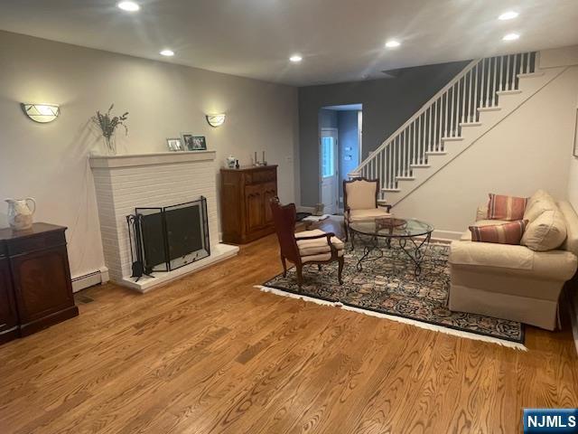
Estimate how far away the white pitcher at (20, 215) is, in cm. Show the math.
Endpoints: (19, 198), (19, 230)
Actual size ≈ 29.1 cm
Apparent size = 230 - 198 = 32 px
Focal length ≈ 370 px
Distance = focal length × actual size / apparent size = 370 × 29.1 / 32 = 336.5 cm
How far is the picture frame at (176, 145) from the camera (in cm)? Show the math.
Endpoints: (166, 144), (183, 144)
Actual size ≈ 22.9 cm
Apparent size = 183 - 166 = 17 px
Distance = focal length × actual size / apparent size = 370 × 22.9 / 17 = 498.4 cm
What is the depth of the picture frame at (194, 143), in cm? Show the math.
Endpoints: (183, 142), (206, 142)
Actual size ≈ 33.8 cm
Apparent size = 206 - 183 = 23 px
Distance = focal length × actual size / apparent size = 370 × 33.8 / 23 = 543.7 cm
